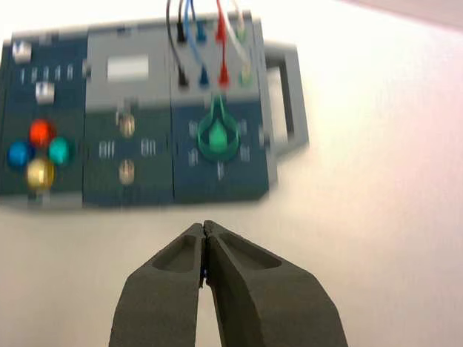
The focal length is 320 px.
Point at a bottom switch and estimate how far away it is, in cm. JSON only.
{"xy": [127, 172], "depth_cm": 33.7}
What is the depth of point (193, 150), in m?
0.335
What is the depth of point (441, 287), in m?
0.366
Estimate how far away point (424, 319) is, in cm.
36.0
